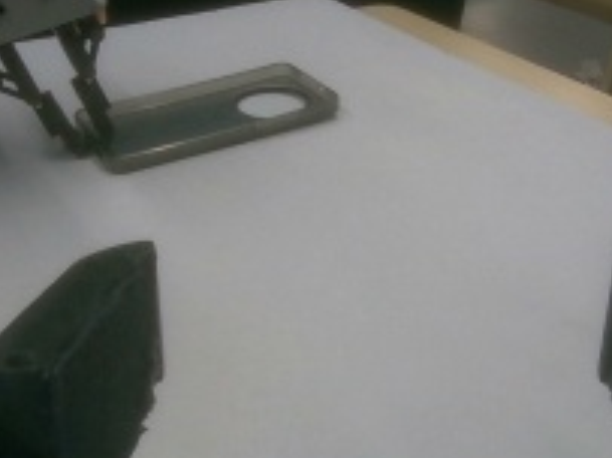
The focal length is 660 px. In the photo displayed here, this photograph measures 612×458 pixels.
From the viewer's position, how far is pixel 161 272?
0.314 meters

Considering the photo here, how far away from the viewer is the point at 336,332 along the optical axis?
0.285m

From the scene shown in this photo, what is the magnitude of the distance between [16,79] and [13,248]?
10.4cm

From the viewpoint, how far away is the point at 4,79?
0.367 meters

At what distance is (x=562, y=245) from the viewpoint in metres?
0.342

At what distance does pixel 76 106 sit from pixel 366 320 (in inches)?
10.86

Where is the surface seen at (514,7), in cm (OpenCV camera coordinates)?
(85.0, -90.4, 266.1)

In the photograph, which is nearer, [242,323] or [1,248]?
[242,323]

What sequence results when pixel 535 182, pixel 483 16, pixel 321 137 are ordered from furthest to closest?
1. pixel 483 16
2. pixel 321 137
3. pixel 535 182

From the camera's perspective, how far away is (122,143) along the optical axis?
410 millimetres

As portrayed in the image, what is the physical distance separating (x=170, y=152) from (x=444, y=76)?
0.786 feet

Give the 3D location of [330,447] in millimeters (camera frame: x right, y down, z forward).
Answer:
(9, 80, 237)

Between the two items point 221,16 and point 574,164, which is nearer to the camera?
point 574,164

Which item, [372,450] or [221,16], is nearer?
[372,450]

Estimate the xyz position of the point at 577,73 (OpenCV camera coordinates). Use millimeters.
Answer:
(946, -541, 2261)

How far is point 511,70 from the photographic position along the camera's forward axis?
23.01 inches

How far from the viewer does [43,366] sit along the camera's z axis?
0.209 feet

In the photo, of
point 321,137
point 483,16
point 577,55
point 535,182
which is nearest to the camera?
point 535,182

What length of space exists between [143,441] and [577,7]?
190.5cm

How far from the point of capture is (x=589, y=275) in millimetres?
322

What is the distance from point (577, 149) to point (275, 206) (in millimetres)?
210

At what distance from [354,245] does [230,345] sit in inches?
3.58

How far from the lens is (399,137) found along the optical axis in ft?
1.424
